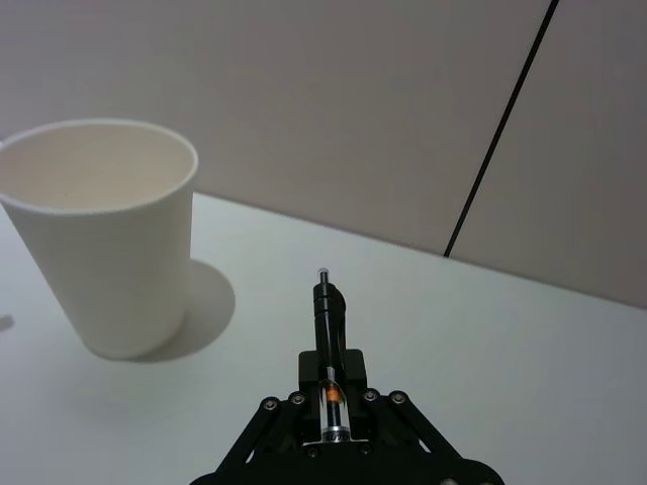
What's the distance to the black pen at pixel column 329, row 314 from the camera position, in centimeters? 16.7
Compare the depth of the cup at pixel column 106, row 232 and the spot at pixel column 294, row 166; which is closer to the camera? cup at pixel column 106, row 232
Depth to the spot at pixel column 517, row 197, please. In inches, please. 11.8
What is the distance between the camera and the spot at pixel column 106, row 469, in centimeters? 19.1
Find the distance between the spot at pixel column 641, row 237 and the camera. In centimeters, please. 29.1
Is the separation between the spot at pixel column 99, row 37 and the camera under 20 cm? No.
